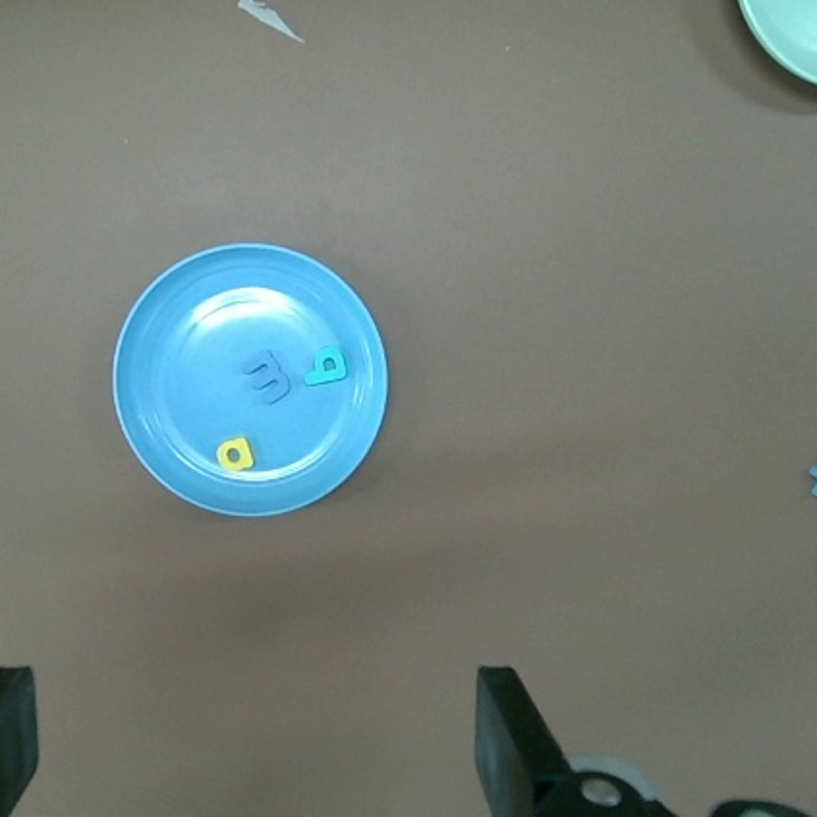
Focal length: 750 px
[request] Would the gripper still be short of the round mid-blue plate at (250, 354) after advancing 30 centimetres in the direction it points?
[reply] Yes.
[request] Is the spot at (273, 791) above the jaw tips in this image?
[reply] No.
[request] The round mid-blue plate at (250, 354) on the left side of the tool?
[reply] Yes.
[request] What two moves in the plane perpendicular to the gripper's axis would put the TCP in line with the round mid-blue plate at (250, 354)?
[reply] Left by 3.1 centimetres, up by 6.2 centimetres.
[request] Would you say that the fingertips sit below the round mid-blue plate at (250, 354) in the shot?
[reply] Yes.
